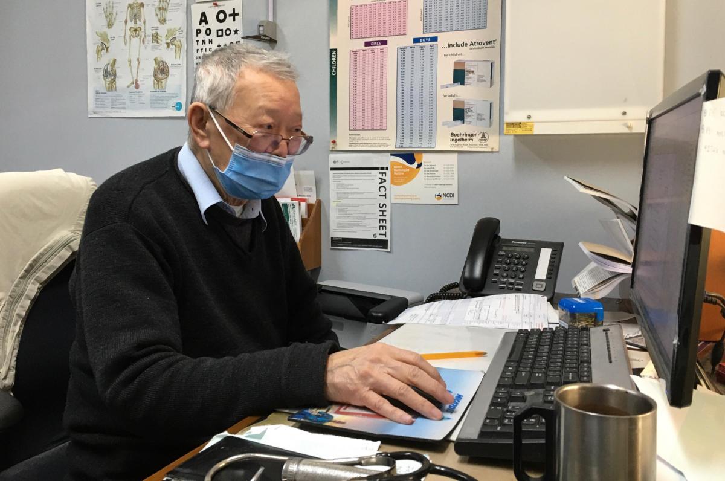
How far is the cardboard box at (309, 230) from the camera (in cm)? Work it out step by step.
Edge pixels: (309, 203), (309, 271)
True size across the line of sight ≈ 22.5 cm
Apparent size = 271 − 203 = 68 px
Focal length ≈ 590 px
Depth = focal length × true size ÷ apparent size = 590 × 22.5 ÷ 68 = 195.2 cm
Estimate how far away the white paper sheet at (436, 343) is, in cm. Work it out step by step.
Edge pixels: (378, 341), (496, 350)
True size across the line of sight ≈ 22.4 cm
Apparent size = √((496 − 378)² + (350 − 341)²) = 118 px
Depth = focal length × true size ÷ apparent size = 590 × 22.4 ÷ 118 = 112.0 cm
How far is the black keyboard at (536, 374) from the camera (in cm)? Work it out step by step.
Edge pixels: (563, 327), (497, 460)
True size across the line of sight ≈ 19.9 cm
Apparent size = √((563 − 497)² + (460 − 327)²) = 148 px
Depth = focal length × true size ÷ apparent size = 590 × 19.9 ÷ 148 = 79.3 cm
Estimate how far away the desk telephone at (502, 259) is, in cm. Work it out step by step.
Edge pixels: (426, 297), (554, 295)
True size across the line of sight ≈ 32.6 cm
Apparent size = √((554 − 426)² + (297 − 295)²) = 128 px
Depth = focal length × true size ÷ apparent size = 590 × 32.6 ÷ 128 = 150.3 cm
